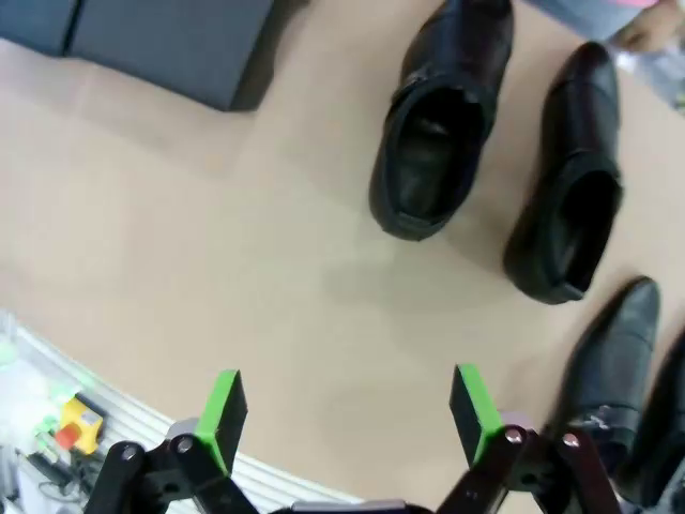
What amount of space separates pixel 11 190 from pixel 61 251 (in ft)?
0.44

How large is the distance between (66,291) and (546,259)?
520 millimetres

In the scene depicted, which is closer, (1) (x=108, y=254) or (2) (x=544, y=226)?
(2) (x=544, y=226)

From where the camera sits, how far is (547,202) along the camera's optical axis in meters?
0.28

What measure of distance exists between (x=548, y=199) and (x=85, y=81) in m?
0.50

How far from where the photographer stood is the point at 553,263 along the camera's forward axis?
0.28 metres

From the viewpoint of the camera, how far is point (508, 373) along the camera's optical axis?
1.254 feet

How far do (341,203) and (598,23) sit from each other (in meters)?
0.38

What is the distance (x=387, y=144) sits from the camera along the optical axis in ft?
0.90

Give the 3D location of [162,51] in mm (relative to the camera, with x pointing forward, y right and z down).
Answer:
(279, -159, -185)

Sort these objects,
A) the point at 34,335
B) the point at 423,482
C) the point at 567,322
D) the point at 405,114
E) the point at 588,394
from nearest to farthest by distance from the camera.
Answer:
the point at 405,114, the point at 588,394, the point at 567,322, the point at 423,482, the point at 34,335

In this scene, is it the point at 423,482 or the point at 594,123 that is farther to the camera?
the point at 423,482

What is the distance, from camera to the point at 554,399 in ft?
1.26

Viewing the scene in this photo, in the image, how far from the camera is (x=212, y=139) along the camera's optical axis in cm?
35.9

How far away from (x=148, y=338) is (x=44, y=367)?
16.52 inches

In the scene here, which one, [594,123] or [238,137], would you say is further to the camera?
[238,137]

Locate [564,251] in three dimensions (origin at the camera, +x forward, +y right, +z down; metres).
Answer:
(0.284, 0.181, -0.010)

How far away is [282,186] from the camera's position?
36.3cm

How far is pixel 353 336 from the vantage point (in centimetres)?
38.4

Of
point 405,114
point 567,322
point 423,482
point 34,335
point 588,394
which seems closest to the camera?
point 405,114

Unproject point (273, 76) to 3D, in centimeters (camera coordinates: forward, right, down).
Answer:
(34.5, -6.8, -18.2)

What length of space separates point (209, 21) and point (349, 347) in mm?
331

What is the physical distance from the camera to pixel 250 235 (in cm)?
37.3
